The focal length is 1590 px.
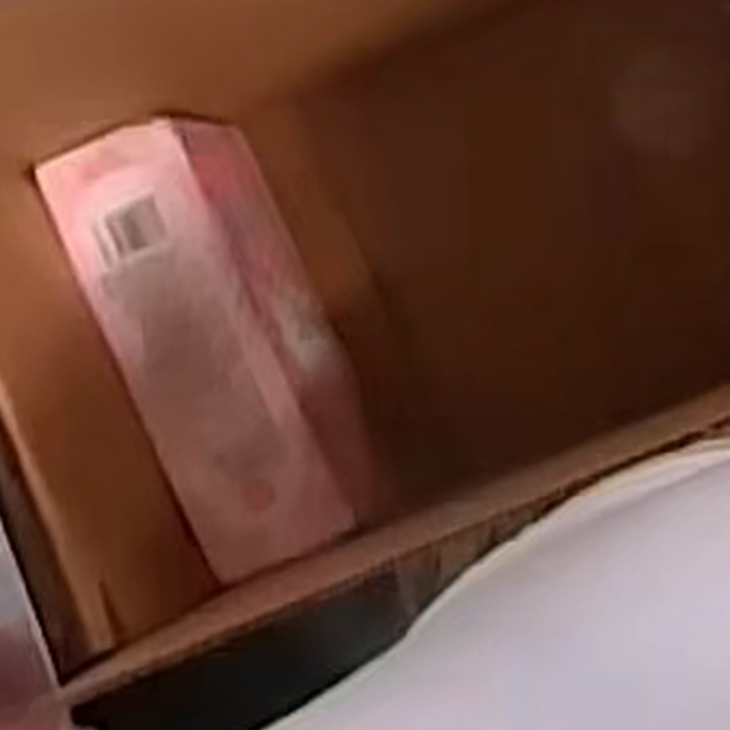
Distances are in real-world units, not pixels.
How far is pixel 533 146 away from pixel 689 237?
0.113m

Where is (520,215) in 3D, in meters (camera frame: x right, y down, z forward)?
(0.097, -0.093, 0.983)

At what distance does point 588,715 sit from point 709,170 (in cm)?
66.6

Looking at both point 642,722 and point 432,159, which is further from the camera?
point 432,159

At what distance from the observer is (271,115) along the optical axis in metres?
0.992

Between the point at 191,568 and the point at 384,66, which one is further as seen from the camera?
the point at 384,66

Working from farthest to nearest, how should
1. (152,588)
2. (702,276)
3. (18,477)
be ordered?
(702,276) > (152,588) > (18,477)

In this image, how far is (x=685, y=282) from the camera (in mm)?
952

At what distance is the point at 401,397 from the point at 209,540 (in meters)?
0.172

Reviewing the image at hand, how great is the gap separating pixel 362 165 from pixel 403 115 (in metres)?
0.040

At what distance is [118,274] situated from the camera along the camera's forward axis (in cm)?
90.4

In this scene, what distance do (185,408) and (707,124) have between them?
0.349 m

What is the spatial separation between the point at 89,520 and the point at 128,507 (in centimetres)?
3.8

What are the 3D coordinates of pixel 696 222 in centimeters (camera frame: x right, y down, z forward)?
(20.0, -8.6, 94.5)

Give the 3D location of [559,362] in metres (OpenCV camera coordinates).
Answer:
(0.121, -0.001, 0.984)

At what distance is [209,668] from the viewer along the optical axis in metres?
0.763

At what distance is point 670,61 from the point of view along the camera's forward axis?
3.124 feet

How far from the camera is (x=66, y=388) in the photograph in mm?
860

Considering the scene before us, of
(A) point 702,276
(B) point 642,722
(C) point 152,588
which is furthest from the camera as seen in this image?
(A) point 702,276

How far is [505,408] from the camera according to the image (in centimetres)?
99.8

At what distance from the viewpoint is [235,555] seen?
2.965ft

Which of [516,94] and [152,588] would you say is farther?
[516,94]

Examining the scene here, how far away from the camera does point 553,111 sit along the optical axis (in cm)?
97.1
